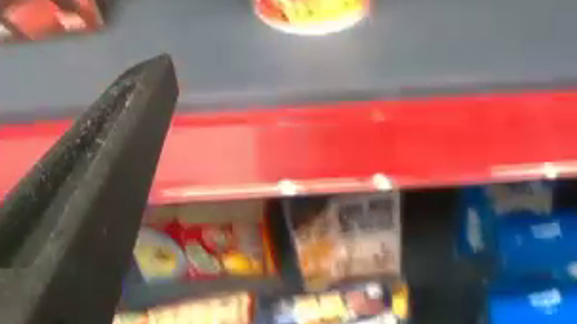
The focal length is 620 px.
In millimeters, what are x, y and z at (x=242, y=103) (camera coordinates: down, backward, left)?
(-28, -298, 21)

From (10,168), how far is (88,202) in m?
0.245

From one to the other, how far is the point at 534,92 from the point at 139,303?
0.495 meters

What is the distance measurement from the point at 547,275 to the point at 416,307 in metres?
0.150

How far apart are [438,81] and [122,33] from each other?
172mm

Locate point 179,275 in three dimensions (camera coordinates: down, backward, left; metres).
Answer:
(0.117, -0.688, 0.111)

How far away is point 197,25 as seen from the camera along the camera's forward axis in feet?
1.125

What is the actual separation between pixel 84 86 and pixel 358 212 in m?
0.318

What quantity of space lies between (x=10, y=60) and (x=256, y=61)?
12.9 centimetres

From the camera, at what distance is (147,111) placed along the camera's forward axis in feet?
0.359

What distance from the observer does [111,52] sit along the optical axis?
33.5 centimetres

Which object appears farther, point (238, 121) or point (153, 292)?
point (153, 292)

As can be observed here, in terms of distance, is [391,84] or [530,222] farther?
[530,222]

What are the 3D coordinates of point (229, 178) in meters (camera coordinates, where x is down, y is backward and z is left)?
(0.007, -0.309, 0.027)

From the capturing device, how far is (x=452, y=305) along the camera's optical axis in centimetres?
64.9

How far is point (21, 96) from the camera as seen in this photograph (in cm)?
31.7

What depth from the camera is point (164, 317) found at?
1.926 ft

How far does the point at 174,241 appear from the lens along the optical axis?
646mm

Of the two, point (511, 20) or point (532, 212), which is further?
point (532, 212)

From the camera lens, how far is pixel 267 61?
1.029ft

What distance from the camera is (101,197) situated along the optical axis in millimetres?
93
